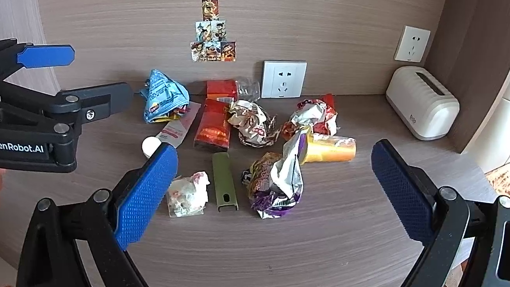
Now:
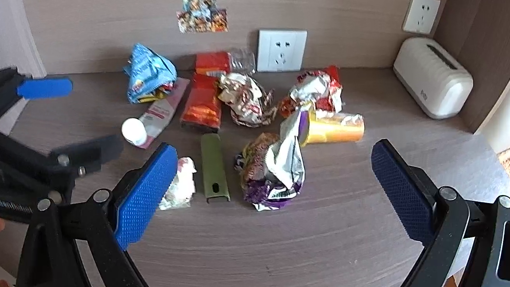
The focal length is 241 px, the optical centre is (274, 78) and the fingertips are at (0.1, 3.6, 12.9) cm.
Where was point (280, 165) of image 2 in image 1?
[283, 179]
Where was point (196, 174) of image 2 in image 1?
[209, 186]
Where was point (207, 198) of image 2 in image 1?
[219, 207]
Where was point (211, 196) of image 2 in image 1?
[222, 205]
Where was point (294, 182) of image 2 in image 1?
[294, 193]
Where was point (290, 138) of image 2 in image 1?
[291, 156]
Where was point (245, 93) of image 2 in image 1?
[252, 117]
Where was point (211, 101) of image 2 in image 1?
[221, 124]
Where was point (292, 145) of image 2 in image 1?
[293, 162]
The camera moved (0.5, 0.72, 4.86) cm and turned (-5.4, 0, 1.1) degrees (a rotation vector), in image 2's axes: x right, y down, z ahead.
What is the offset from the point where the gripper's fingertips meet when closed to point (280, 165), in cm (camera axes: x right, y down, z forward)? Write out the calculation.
Match in image 1: (283, 179)
Lens distortion: too large to triangulate
Depth by eye ≈ 21.7 cm
Right of the camera ≈ 0.6 cm
Down from the camera ≈ 8.3 cm
From the fingertips = (right, down, depth) − fingertips = (0.6, 8.3, 21.7) − (0.1, 3.6, 12.9) = (0.5, 4.7, 8.8) cm
Between the fingers? no
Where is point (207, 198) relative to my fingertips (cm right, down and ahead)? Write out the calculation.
Match in image 1: (219, 207)
Lens distortion: too large to triangulate
Depth by eye ≈ 22.6 cm
Right of the camera ≈ -7.1 cm
Down from the camera ≈ 12.8 cm
From the fingertips = (right, down, depth) − fingertips = (-7.1, 12.8, 22.6) − (0.1, 3.6, 12.9) = (-7.2, 9.2, 9.7) cm
Between the fingers? no
